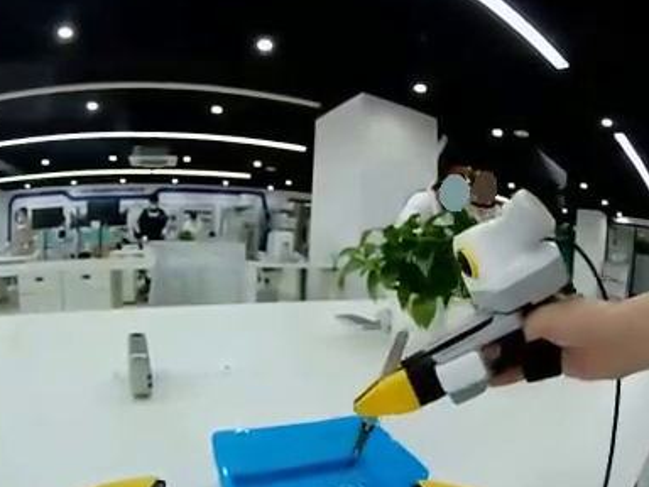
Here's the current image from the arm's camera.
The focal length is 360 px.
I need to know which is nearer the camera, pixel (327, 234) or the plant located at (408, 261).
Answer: It looks like the plant located at (408, 261) is nearer.
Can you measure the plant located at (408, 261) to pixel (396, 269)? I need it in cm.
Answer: Around 3.6 cm, point to point.
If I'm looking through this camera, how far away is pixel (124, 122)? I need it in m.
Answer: Roughly 4.000 m.
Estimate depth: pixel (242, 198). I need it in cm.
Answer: Roughly 503.6 cm from the viewpoint.
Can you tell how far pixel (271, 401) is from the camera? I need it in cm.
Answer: Around 47.7 cm.
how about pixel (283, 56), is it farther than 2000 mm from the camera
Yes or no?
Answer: yes
